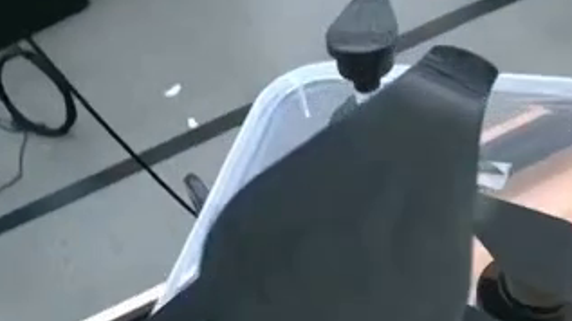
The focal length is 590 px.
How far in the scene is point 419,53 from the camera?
5.768 feet

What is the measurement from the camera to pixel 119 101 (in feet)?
6.06

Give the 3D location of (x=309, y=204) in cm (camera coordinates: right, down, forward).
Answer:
(0.3, 0.6, 7.4)

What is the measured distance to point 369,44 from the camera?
0.599ft

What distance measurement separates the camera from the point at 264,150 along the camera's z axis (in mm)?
254

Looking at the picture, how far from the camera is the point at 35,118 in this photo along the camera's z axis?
1825mm

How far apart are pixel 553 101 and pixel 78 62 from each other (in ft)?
6.54

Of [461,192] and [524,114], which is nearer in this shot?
[461,192]

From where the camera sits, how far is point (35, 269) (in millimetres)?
1469

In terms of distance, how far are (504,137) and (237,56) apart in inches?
66.54

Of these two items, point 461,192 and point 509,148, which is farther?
point 509,148

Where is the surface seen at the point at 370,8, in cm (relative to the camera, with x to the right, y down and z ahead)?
(2.7, -4.9, 19.3)

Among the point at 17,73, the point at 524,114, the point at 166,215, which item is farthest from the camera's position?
the point at 17,73

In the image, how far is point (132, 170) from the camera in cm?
164.1

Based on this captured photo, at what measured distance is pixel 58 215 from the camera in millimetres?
1578

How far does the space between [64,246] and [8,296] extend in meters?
0.18

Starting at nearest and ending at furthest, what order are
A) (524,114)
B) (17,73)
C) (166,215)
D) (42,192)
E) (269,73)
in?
(524,114)
(166,215)
(42,192)
(269,73)
(17,73)

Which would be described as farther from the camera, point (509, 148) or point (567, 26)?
point (567, 26)

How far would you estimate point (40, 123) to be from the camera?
5.929 feet

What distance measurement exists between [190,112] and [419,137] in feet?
5.61

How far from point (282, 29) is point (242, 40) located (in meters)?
0.13

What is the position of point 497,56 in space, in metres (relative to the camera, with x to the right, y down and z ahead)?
(0.589, -0.288, 1.689)

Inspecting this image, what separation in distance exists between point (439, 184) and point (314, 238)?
0.73 inches
